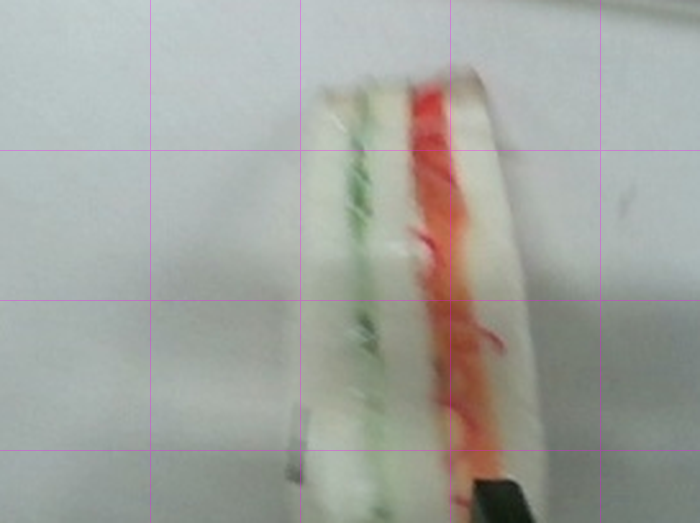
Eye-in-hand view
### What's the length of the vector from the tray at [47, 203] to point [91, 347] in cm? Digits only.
4.4

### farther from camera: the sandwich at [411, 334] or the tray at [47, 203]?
tray

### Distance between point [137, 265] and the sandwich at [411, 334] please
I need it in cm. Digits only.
8.8

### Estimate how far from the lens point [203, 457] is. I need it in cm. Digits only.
29.4

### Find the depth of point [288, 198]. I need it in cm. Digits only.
28.0

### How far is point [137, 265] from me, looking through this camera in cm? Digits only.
28.5

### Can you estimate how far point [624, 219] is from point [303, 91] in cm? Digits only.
9.6

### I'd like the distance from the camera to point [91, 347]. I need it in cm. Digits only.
29.0

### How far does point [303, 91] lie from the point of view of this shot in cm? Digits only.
27.5

